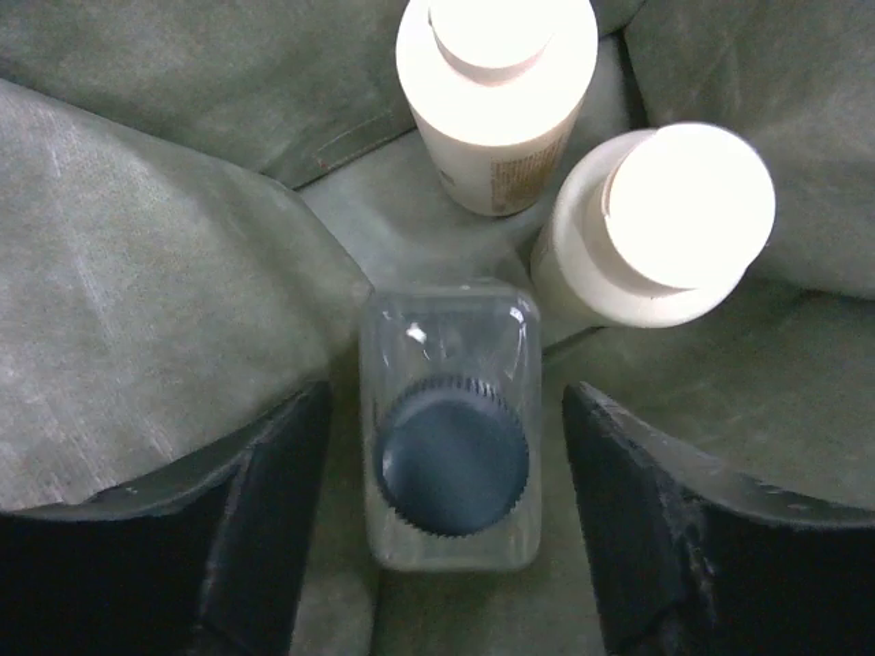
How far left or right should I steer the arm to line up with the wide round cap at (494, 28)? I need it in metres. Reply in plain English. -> For the wide round cap at (494, 28): 0.013 metres right.
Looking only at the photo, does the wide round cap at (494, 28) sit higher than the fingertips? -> Yes.
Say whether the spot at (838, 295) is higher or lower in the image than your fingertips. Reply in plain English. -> The spot at (838, 295) is higher in the image.
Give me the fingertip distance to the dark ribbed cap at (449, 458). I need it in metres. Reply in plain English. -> Estimated at 0.036 metres.
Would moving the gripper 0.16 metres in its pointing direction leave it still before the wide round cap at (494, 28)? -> no
